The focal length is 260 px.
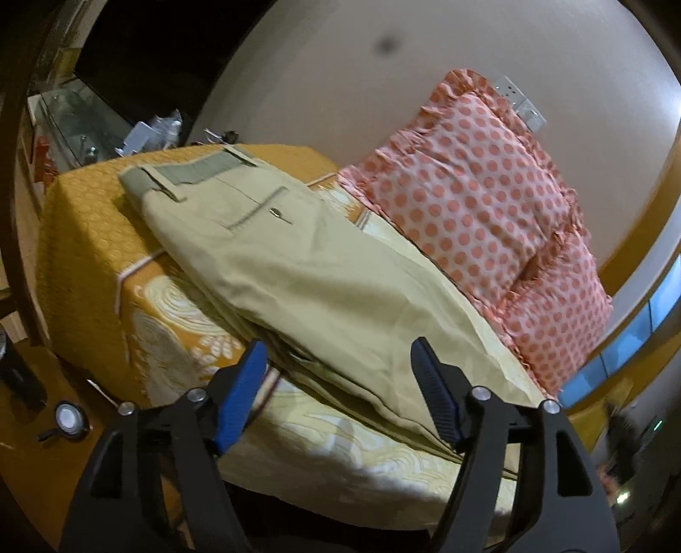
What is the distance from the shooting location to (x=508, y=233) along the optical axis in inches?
19.35

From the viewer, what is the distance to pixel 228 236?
0.154m

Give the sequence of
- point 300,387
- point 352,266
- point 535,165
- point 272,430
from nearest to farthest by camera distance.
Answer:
point 272,430, point 300,387, point 352,266, point 535,165

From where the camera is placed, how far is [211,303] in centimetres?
13.5

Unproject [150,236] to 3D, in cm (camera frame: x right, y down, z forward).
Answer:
(-12.2, -2.7, 13.6)

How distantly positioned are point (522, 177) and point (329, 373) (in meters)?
0.606

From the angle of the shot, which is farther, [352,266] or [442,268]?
[442,268]

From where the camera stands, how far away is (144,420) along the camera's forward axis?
54 mm

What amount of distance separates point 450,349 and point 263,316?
0.148 m

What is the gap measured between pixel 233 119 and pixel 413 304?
717mm

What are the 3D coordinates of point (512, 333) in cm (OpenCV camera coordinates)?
(44.2, 14.1, 55.1)

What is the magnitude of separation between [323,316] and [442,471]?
0.131 meters

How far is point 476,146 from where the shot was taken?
0.455 metres

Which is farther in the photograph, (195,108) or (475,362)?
(195,108)

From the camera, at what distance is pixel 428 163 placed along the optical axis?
47.4 centimetres

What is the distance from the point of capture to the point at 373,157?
0.531m

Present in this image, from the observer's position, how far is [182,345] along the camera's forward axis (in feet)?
0.363

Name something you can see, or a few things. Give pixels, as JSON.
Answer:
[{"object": "cluttered glass table", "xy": [85, 123]}]
